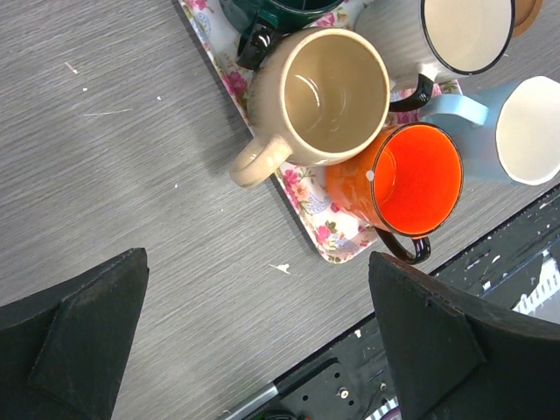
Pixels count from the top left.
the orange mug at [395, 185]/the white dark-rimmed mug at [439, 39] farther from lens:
the orange mug
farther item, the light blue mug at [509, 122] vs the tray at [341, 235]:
the tray
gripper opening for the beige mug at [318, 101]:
0.102 metres
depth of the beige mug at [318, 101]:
0.328 metres
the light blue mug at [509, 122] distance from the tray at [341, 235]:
0.170 metres
